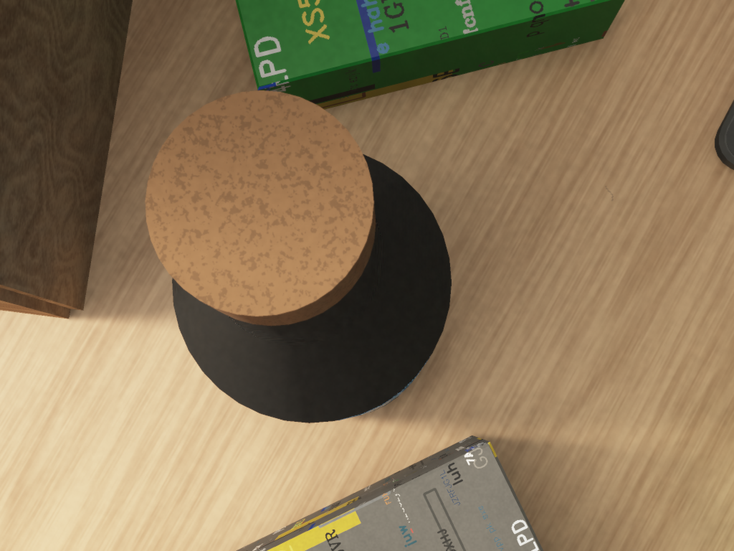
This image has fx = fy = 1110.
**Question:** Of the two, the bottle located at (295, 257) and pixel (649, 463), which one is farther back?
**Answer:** pixel (649, 463)

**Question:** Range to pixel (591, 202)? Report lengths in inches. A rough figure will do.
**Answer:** 15

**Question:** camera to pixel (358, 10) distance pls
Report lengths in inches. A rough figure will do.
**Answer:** 14

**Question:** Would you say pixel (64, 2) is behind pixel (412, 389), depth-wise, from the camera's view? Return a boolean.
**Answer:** false

